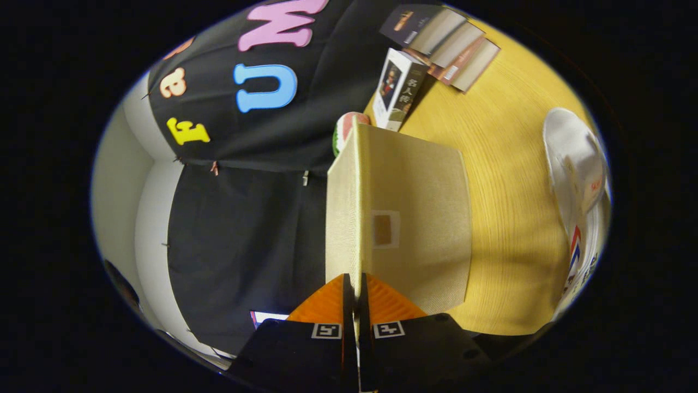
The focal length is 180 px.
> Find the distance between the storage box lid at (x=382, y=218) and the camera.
153 mm
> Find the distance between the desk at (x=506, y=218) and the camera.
159 mm
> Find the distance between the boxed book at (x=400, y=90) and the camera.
280 mm
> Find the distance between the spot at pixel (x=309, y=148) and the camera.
1054 mm
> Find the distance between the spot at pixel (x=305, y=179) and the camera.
1219 mm
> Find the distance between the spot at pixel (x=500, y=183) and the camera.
170 mm
